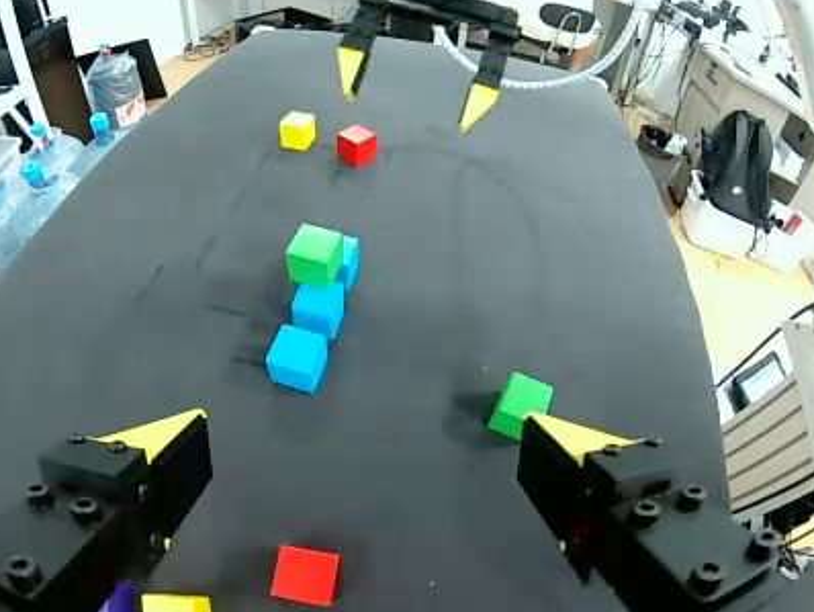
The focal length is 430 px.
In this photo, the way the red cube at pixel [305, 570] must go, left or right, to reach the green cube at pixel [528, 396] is right.
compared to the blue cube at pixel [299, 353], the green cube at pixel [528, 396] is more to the right in this shot.
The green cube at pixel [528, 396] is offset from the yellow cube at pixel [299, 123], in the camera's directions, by 0.172m right, 0.232m down and 0.200m back.
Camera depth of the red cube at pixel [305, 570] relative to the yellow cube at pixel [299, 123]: closer.
